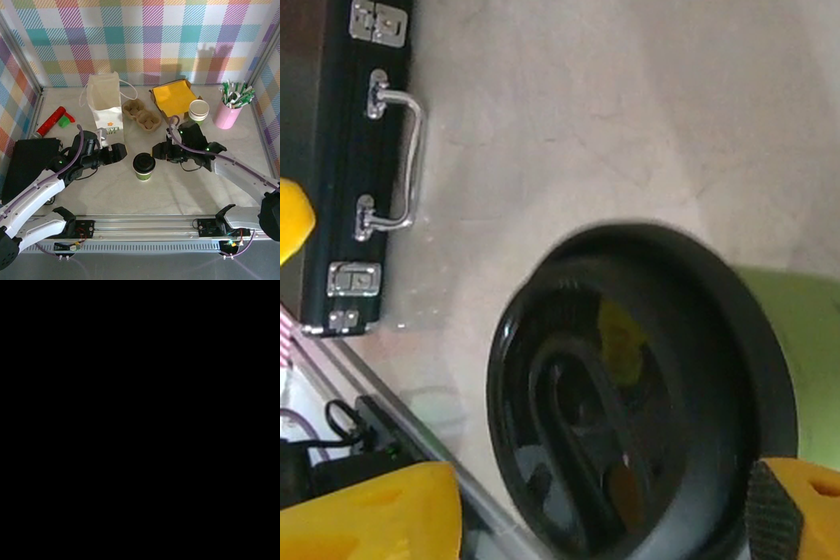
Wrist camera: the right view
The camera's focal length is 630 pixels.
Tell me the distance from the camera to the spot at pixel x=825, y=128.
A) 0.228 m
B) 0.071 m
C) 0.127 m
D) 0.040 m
A)

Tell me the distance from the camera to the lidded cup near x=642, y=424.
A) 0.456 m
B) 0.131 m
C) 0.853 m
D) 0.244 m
B)

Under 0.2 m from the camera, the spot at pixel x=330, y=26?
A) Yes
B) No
B)

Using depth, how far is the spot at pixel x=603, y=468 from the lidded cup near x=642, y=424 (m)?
0.019 m

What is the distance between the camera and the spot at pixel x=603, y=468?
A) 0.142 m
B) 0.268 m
A)

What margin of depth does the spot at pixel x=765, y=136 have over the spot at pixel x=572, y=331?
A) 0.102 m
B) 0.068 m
A)

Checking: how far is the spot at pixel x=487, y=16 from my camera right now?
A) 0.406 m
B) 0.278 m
A)

